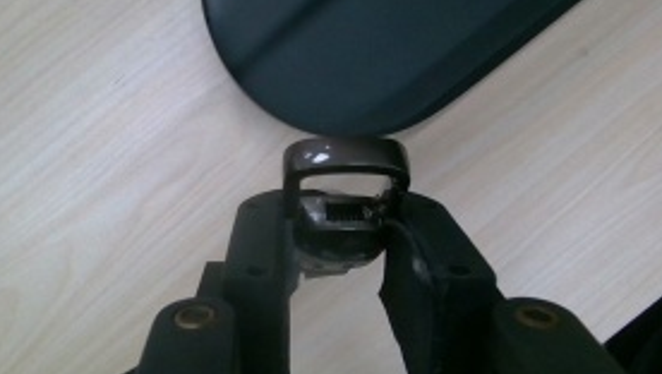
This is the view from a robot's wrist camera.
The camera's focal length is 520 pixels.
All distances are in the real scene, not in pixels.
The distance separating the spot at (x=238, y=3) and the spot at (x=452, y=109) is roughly 13.1 cm.
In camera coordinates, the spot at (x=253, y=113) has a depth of 28.4 cm.
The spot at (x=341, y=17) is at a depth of 28.6 cm.
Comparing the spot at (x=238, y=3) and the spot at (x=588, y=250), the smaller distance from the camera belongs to the spot at (x=238, y=3).
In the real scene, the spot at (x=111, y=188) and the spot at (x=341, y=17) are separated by 15.6 cm, point to point.
